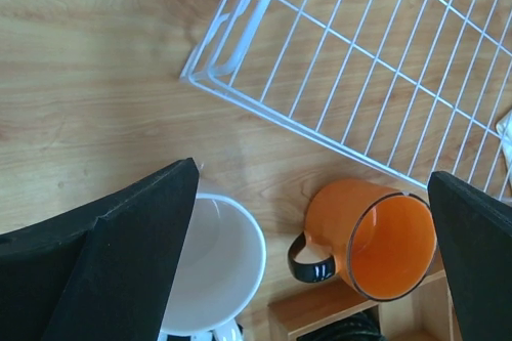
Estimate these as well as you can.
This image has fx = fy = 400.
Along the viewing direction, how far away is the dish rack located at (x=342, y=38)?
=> 37.8 cm
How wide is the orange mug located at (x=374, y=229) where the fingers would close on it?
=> 8.0 cm
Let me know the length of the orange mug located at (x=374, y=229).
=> 11.3 cm
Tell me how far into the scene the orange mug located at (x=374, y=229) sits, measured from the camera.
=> 39.6 cm
